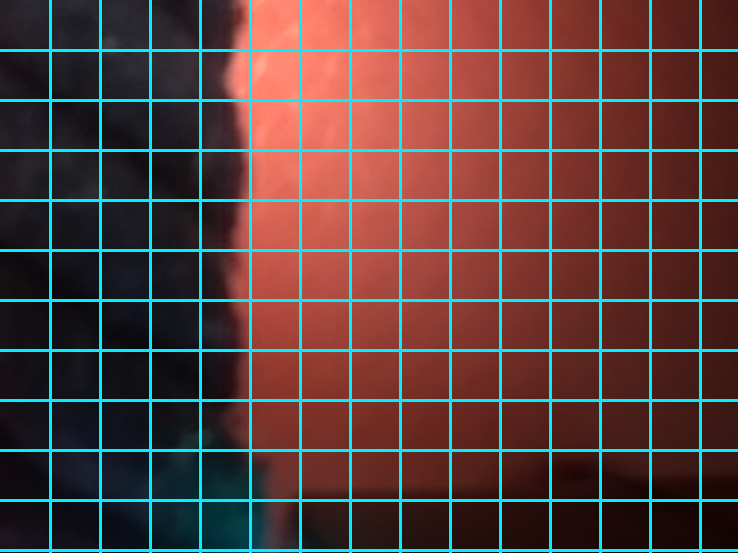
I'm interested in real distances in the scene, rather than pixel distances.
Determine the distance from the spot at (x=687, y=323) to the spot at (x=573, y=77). 49 mm
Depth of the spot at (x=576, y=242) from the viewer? 164 mm
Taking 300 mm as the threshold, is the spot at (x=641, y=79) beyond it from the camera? no
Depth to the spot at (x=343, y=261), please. 154 mm
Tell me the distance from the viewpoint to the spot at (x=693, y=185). 168 mm
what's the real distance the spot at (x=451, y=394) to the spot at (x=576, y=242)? 34 mm
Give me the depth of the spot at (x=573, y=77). 158 mm
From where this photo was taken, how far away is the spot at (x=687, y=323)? 173 mm
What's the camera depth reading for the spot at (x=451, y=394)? 163 mm
